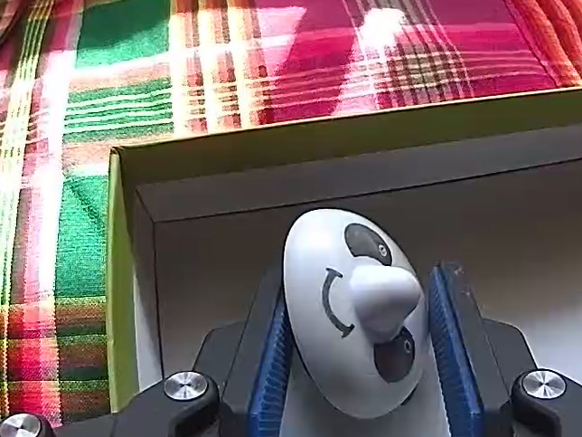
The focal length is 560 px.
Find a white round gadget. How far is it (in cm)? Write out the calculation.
Location: (352, 291)
Endpoints: (291, 327), (422, 294)
Apparent span = √((422 - 291)² + (327 - 294)²) = 135 px
Real span ≈ 2.6 cm
Distance from the camera = focal length × real span / apparent span = 560 × 2.6 / 135 = 10.8 cm
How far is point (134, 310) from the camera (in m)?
0.105
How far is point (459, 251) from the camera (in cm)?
14.2
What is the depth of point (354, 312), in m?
0.102
